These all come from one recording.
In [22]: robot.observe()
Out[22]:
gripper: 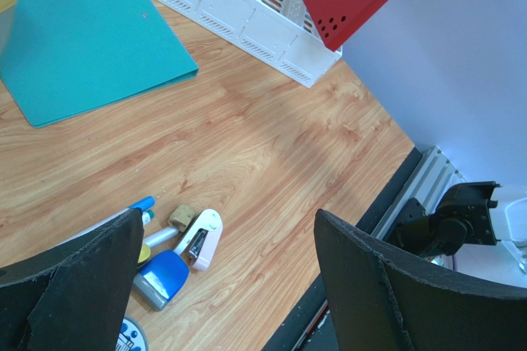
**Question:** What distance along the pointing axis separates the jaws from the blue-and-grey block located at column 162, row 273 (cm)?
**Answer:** 5.0 cm

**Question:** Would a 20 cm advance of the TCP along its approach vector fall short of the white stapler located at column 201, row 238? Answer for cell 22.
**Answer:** no

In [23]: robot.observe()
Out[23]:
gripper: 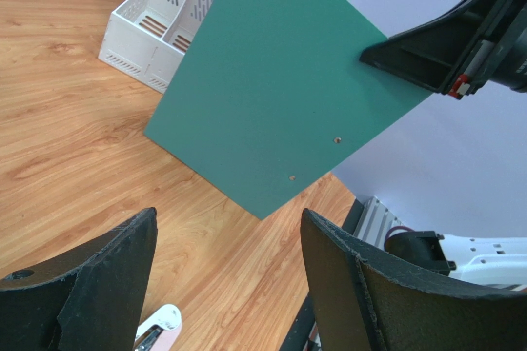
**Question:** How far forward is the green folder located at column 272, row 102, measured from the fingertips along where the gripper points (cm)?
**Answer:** 22.8 cm

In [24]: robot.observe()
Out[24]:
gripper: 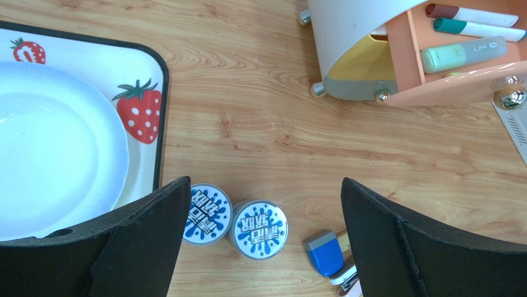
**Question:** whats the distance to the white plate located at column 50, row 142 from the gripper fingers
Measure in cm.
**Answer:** 28.6 cm

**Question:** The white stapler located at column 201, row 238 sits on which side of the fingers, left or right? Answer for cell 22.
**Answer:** left

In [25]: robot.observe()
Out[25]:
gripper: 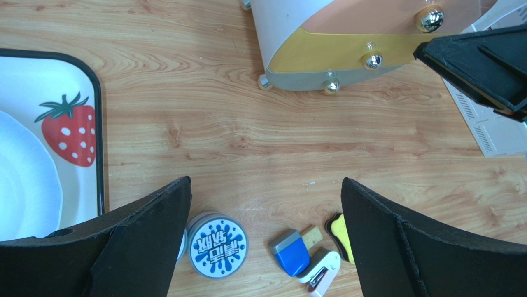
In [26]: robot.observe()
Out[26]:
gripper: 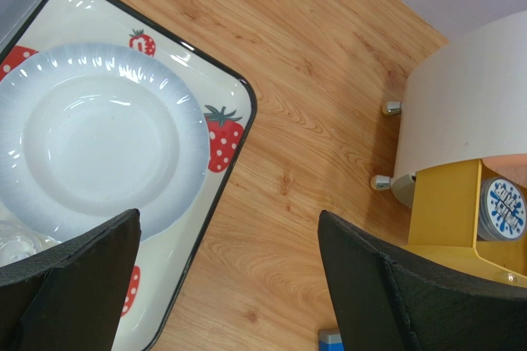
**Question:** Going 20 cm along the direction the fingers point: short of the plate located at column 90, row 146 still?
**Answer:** no

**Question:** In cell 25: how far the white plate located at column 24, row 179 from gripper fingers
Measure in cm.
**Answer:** 25.5 cm

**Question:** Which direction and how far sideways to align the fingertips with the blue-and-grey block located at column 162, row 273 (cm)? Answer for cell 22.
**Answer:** left: 6.8 cm

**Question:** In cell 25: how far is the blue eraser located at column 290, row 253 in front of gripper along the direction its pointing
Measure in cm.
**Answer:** 4.4 cm

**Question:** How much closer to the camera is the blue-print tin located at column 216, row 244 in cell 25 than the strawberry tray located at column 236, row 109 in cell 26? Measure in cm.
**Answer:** 13.0 cm

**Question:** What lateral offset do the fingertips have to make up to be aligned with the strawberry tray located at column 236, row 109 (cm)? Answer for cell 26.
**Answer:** right: 0.6 cm

